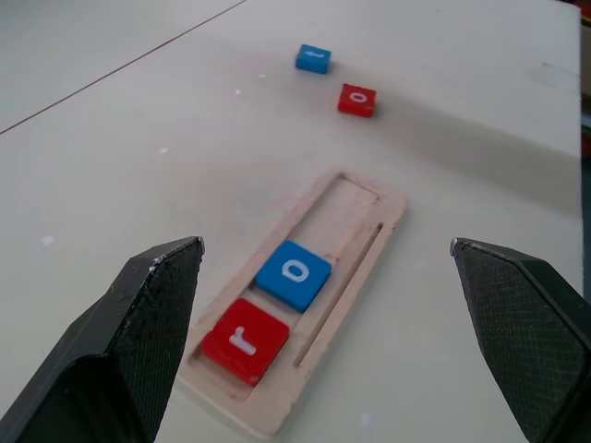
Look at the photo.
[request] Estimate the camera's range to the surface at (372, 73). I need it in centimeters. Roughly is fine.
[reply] It's roughly 35 cm from the lens.
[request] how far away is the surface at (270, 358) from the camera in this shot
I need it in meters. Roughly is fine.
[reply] Somewhere near 0.17 m.
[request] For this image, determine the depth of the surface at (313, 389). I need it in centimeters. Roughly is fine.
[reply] 17 cm, roughly.
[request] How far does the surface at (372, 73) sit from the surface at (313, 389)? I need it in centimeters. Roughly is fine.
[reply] Somewhere around 30 cm.
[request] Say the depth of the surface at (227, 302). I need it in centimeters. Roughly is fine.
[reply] About 18 cm from the camera.
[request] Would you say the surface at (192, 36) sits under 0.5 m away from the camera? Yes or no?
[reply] yes
